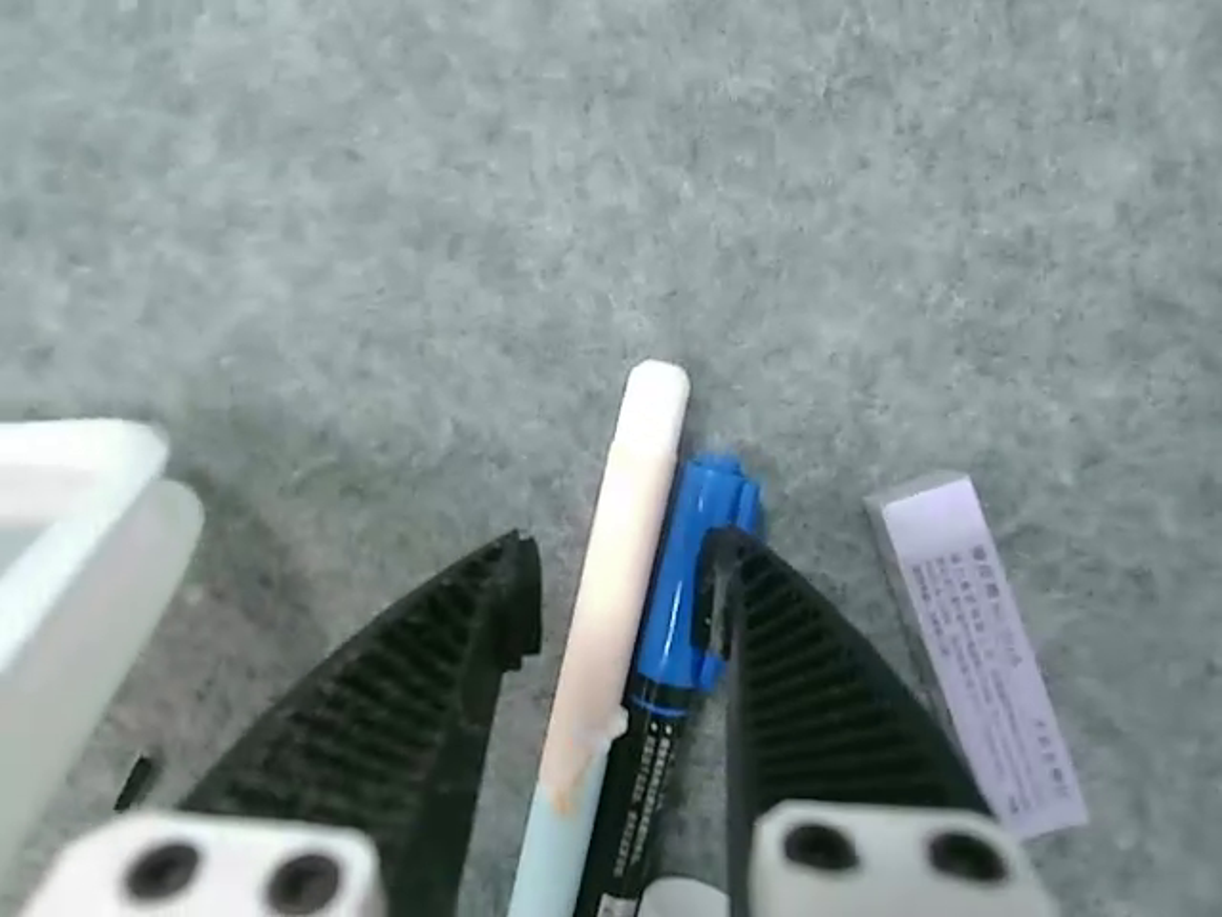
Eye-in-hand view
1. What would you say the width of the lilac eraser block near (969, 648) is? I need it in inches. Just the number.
0.6
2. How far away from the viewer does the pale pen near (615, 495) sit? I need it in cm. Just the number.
14.8
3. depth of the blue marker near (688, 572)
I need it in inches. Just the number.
5.8
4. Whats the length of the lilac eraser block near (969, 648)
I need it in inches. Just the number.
2.4
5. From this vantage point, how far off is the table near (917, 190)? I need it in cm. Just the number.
15.0
